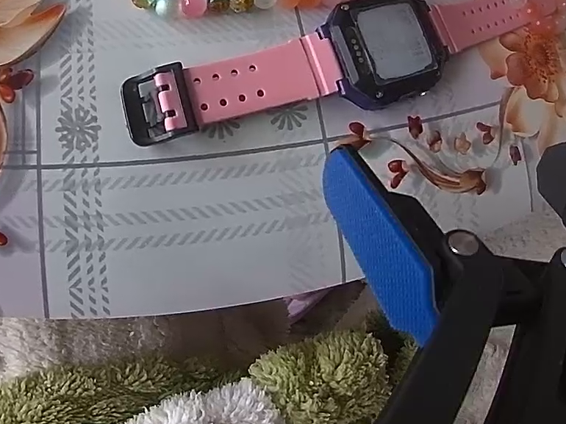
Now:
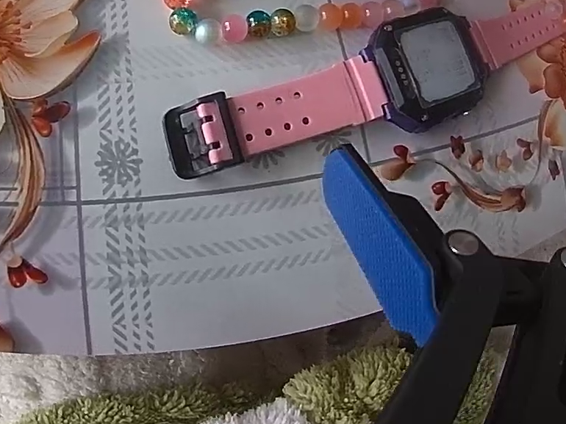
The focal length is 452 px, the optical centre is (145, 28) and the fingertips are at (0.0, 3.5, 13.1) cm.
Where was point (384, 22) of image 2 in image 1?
[342, 2]
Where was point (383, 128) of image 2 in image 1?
[338, 104]
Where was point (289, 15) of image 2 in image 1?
out of view
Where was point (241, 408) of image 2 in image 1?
[204, 386]
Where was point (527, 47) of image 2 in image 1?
[489, 34]
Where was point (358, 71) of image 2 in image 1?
[314, 48]
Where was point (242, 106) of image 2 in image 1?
[198, 77]
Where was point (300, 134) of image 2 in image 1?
[255, 106]
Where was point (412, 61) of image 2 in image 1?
[368, 40]
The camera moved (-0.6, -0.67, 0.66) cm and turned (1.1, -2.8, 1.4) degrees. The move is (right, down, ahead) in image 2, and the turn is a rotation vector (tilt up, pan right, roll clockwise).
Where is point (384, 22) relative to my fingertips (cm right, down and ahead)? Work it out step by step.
Match in image 1: (342, 2)
Lens distortion: too large to triangulate
Estimated depth ~ 15.1 cm
Right of the camera ~ 8.9 cm
Down from the camera ~ -0.2 cm
Offset = (right, down, depth) - fingertips = (8.9, -0.2, 15.1) - (0.0, 3.5, 13.1) = (8.9, -3.7, 2.0) cm
Is that point where the fingertips would close? no
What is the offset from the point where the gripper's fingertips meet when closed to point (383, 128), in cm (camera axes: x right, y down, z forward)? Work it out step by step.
Match in image 1: (338, 104)
Lens distortion: too large to triangulate
Estimated depth ~ 14.4 cm
Right of the camera ~ 8.6 cm
Down from the camera ~ 3.6 cm
Offset = (right, down, depth) - fingertips = (8.6, 3.6, 14.4) - (0.0, 3.5, 13.1) = (8.6, 0.1, 1.3) cm
Is that point where the fingertips would close? no
